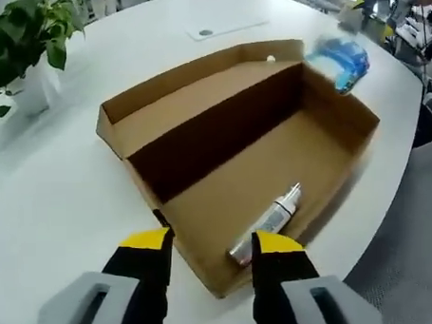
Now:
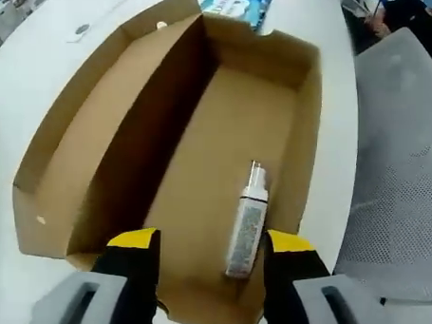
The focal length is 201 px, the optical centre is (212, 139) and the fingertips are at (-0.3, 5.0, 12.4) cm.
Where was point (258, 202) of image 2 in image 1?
[285, 212]
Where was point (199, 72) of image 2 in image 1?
[283, 106]
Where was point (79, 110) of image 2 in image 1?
[179, 89]
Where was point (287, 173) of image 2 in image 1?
[316, 205]
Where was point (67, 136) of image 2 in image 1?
[158, 103]
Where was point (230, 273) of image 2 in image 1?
[234, 254]
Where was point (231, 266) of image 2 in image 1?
[238, 248]
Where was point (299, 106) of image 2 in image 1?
[347, 162]
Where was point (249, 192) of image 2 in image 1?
[283, 201]
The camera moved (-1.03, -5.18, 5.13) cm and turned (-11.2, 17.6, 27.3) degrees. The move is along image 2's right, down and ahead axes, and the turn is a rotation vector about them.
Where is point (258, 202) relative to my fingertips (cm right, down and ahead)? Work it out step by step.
In image 1: (285, 212)
Lens distortion: noticeable, but triangulation still works here
With the camera's turn undone = (285, 212) rotated by (11.2, -17.6, -27.3) degrees = (234, 144)
Disparity in y = 144 - 202 = -58 px
Pixels from centre = 144 - 139 = 5 px
Depth = (focal length * move down - pixels from centre * move ahead) / disparity = (201 * (-5.18) - 5 * 5.13) / (-58) = (-1041.18 - 25.65) / (-58) = -1066.83 / (-58) = 18.4 cm
Right of the camera ≈ 4.5 cm
Down from the camera ≈ 6.1 cm
From the fingertips = (right, down, depth) - fingertips = (4.5, 6.1, 18.4) - (-0.3, 5.0, 12.4) = (4.8, 1.1, 6.0) cm
Between the fingers? no
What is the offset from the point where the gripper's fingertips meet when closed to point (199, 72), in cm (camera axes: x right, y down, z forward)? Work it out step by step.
In image 1: (283, 106)
Lens distortion: too large to triangulate
Depth ≈ 26.7 cm
Right of the camera ≈ -1.8 cm
Down from the camera ≈ -9.3 cm
From the fingertips = (right, down, depth) - fingertips = (-1.8, -9.3, 26.7) - (-0.3, 5.0, 12.4) = (-1.5, -14.3, 14.3) cm
Between the fingers? no
